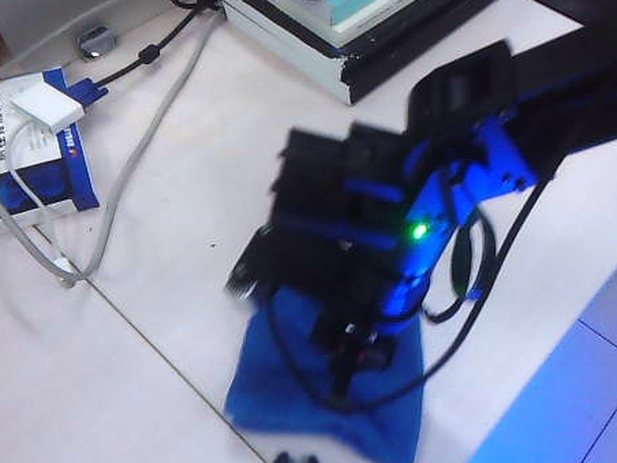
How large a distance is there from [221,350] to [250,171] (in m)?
0.196

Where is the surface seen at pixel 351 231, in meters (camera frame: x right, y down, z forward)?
(0.025, 0.000, 0.353)

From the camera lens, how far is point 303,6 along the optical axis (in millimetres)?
662

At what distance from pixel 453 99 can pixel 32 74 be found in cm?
54.1

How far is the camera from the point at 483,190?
0.306m

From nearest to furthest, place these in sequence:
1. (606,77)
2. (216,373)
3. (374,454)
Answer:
(606,77) → (374,454) → (216,373)

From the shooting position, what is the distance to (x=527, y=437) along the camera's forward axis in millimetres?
1196

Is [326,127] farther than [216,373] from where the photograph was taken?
Yes

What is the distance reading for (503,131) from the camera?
284 mm

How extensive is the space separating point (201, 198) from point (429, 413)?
11.77 inches

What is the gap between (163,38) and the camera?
0.757m

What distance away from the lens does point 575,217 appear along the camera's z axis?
597 millimetres

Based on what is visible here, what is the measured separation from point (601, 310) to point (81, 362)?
116.1 cm

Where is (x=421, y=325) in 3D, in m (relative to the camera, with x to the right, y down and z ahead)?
(0.098, 0.082, 0.536)

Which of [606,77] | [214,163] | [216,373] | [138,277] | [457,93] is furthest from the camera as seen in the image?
[214,163]

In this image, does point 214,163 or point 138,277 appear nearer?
point 138,277

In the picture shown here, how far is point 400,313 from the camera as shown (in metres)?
0.411

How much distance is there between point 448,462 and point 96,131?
0.481 meters

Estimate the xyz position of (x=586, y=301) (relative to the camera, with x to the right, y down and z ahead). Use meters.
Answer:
(0.250, 0.063, 0.545)

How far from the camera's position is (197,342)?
1.764 ft

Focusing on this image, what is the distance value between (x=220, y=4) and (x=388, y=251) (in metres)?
0.533

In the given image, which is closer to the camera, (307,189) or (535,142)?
(535,142)

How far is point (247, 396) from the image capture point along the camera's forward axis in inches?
19.48
